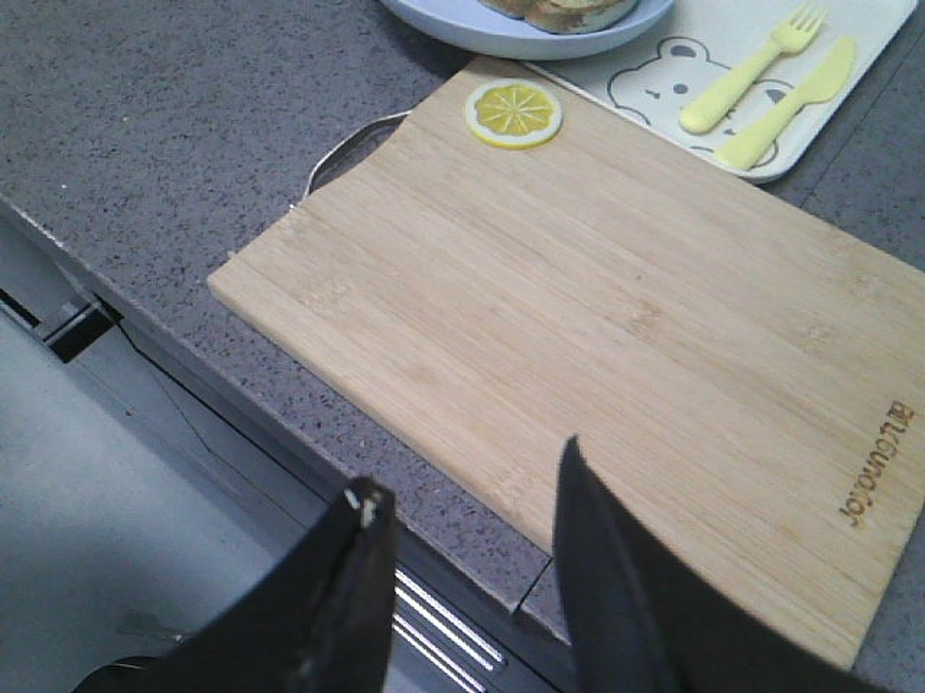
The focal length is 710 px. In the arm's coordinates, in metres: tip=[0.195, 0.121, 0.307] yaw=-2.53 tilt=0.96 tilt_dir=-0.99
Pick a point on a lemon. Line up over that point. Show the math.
Lemon: pixel (512, 114)
Spot straight below the gripper: (456, 689)
Error right in the picture ≈ 0.035 m
Error up in the picture ≈ 0.305 m
Picture right, in the arm's axes = (cos(yaw), sin(yaw)) = (cos(-2.53), sin(-2.53)) = (-0.819, -0.574)
Picture up, in the arm's axes = (-sin(yaw), cos(yaw)) = (0.574, -0.819)
Move = error right × picture right + error up × picture up = 0.035 × (-0.819, -0.574) + 0.305 × (0.574, -0.819) = (0.146, -0.270) m
New position = tip + move = (0.195, 0.121) + (0.146, -0.270) = (0.341, -0.149) m
Length of the move = √(0.146² + (-0.270)²) = 0.307 m
Lined up before moving (within 0.02 m)? 0.307 ≥ 0.02, so no
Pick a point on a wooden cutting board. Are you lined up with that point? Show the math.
Wooden cutting board: pixel (593, 285)
Spot straight below the gripper: (456, 689)
Error right in the picture ≈ 0.072 m
Error up in the picture ≈ 0.186 m
Picture right, in the arm's axes = (cos(yaw), sin(yaw)) = (cos(-2.53), sin(-2.53)) = (-0.819, -0.574)
Picture up, in the arm's axes = (-sin(yaw), cos(yaw)) = (0.574, -0.819)
Move = error right × picture right + error up × picture up = 0.072 × (-0.819, -0.574) + 0.186 × (0.574, -0.819) = (0.048, -0.194) m
New position = tip + move = (0.195, 0.121) + (0.048, -0.194) = (0.243, -0.073) m
Length of the move = √(0.048² + (-0.194)²) = 0.200 m
Lined up (within 0.02 m)? 0.200 ≥ 0.02, so no
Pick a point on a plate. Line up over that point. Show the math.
Plate: pixel (467, 25)
Spot straight below the gripper: (456, 689)
Error right in the picture ≈ 0.008 m
Error up in the picture ≈ 0.342 m
Picture right, in the arm's axes = (cos(yaw), sin(yaw)) = (cos(-2.53), sin(-2.53)) = (-0.819, -0.574)
Picture up, in the arm's axes = (-sin(yaw), cos(yaw)) = (0.574, -0.819)
Move = error right × picture right + error up × picture up = 0.008 × (-0.819, -0.574) + 0.342 × (0.574, -0.819) = (0.190, -0.285) m
New position = tip + move = (0.195, 0.121) + (0.190, -0.285) = (0.385, -0.164) m
Length of the move = √(0.190² + (-0.285)²) = 0.343 m
Lined up before moving (within 0.02 m)? 0.343 ≥ 0.02, so no
